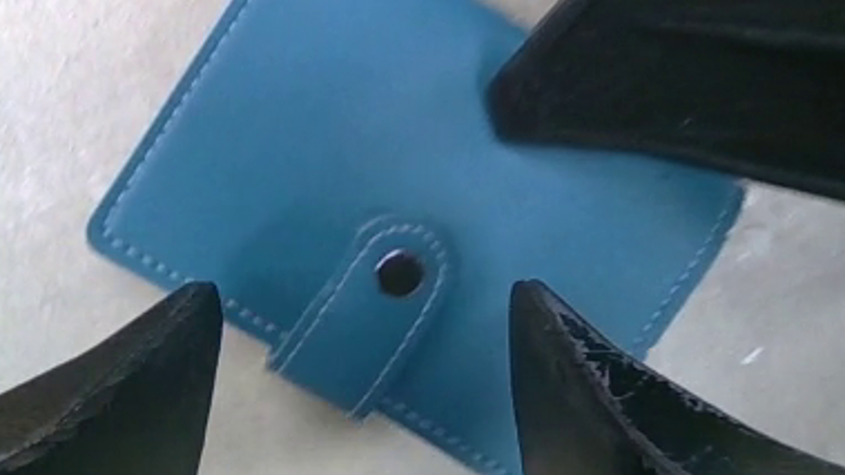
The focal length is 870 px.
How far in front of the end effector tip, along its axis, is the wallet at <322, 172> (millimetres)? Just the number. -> 26
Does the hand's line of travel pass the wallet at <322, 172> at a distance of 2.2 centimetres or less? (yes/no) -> yes
